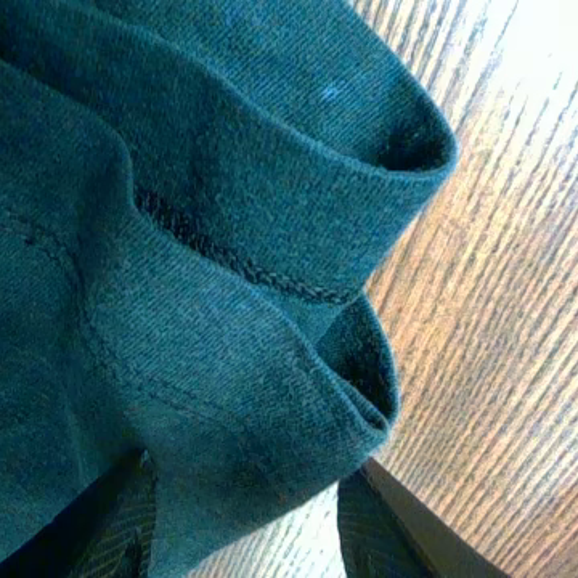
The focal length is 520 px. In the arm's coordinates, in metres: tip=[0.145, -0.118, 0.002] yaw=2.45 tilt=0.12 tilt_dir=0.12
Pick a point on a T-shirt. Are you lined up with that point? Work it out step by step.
T-shirt: pixel (84, 193)
Spot straight below the gripper: (244, 478)
Gap right in the image: about -0.024 m
Gap up in the image: about 0.052 m
Image right, in the arm's axes = (cos(yaw), sin(yaw)) = (cos(2.45), sin(2.45)) = (-0.770, 0.638)
Image up, in the arm's axes = (-sin(yaw), cos(yaw)) = (-0.638, -0.770)
Move = gap right * image right + gap up * image up = -0.024 * (-0.770, 0.638) + 0.052 * (-0.638, -0.770) = (-0.015, -0.055) m
Target = tip + move = (0.145, -0.118) + (-0.015, -0.055) = (0.130, -0.173) m
Distance to move = sqrt((-0.015)^2 + (-0.055)^2) = 0.057 m
Lined up (within 0.02 m)? 0.057 >= 0.02, so no
